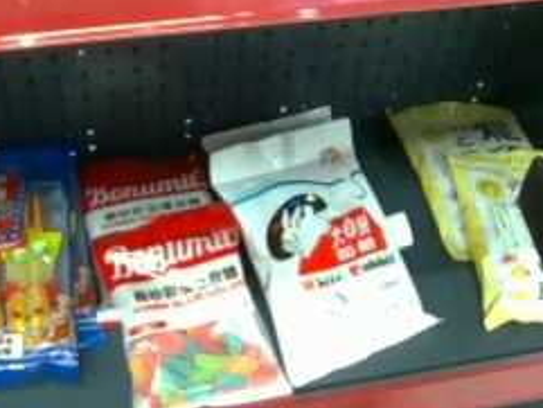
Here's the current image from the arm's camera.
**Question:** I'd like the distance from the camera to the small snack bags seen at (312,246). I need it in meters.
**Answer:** I'd say 0.633 m.

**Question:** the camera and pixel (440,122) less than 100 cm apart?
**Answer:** Yep.

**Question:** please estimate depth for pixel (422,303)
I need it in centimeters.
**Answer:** Estimated at 66.1 cm.

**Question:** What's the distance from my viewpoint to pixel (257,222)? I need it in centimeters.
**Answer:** That's 63.9 cm.

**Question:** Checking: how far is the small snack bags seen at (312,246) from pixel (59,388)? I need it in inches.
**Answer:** ~9.5 in

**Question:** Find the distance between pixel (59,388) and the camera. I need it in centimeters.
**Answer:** Depth: 56.2 cm.

